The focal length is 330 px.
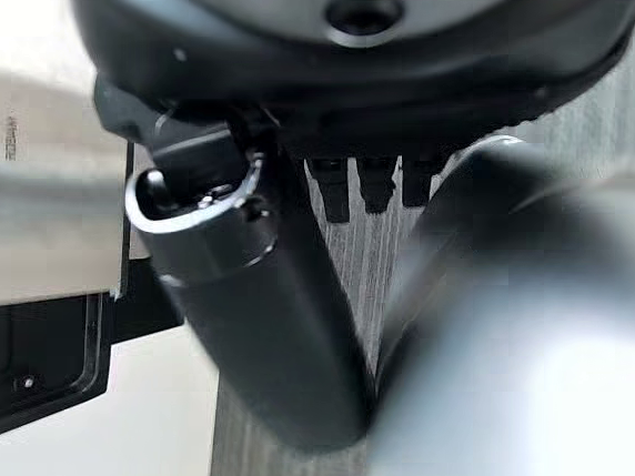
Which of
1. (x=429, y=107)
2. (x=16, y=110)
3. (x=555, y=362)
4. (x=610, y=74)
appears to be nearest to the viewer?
(x=429, y=107)

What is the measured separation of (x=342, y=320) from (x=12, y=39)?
37.3 centimetres

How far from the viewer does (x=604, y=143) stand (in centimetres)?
49.9

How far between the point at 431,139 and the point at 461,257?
0.051m

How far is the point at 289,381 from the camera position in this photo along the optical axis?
8.6 centimetres

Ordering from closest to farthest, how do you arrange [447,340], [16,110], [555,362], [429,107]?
[429,107], [555,362], [447,340], [16,110]

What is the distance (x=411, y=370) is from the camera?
0.097 metres

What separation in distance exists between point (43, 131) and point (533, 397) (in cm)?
39.8

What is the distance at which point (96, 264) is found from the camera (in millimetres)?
369

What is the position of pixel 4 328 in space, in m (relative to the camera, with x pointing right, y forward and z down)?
(-0.282, 0.313, 0.083)

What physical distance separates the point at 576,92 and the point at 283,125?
0.191 ft

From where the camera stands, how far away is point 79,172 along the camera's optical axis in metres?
0.342

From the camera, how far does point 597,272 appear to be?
0.324 ft

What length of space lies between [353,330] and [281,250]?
37mm

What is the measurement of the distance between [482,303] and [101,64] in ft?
0.418

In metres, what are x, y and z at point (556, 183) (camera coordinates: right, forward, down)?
(0.074, 0.103, -0.017)

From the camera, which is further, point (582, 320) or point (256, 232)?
point (582, 320)

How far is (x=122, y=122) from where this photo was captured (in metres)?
0.070

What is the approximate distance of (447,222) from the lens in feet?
0.409

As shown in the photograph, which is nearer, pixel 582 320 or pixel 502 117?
pixel 502 117

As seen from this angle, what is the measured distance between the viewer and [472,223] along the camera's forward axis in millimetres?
115

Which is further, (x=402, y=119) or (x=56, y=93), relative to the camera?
(x=56, y=93)

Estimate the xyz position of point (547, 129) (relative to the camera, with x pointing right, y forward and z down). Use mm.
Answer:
(370, 535, -175)
